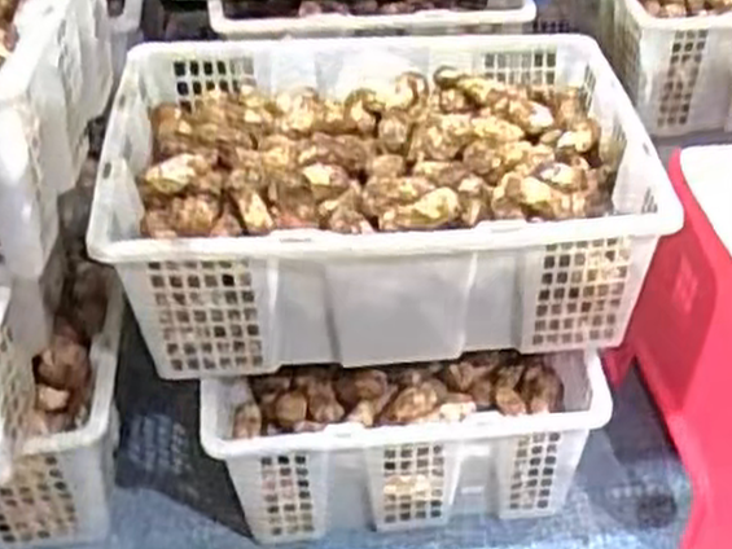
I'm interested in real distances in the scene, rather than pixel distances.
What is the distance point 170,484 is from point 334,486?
0.648 ft

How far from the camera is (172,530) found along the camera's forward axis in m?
1.00

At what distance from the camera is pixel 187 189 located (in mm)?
908

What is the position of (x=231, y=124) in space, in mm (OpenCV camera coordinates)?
(-122, -138, 996)

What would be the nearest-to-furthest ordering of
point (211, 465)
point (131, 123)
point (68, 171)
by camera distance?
point (68, 171)
point (131, 123)
point (211, 465)

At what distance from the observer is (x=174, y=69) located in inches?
40.25

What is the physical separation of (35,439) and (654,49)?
0.75 metres

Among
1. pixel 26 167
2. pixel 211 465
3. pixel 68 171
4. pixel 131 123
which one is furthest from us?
pixel 211 465

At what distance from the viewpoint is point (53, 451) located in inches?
34.16

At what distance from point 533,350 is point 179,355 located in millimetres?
307

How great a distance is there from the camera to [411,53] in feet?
3.35

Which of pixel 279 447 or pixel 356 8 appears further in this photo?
pixel 356 8

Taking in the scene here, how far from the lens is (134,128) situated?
0.93m

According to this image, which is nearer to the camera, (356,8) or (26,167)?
(26,167)

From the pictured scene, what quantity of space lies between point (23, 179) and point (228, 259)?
0.16 meters

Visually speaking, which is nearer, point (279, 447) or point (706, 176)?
point (279, 447)

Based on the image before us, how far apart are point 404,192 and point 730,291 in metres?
0.29

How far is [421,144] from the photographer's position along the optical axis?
967 mm

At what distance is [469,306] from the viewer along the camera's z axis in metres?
0.88

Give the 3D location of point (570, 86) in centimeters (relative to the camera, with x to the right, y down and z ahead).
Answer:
(21.4, -19.8, 107.4)

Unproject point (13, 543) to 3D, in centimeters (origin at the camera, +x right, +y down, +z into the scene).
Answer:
(-30.5, 23.7, 96.7)

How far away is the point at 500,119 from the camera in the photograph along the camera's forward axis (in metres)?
0.99

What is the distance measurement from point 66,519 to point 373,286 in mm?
354
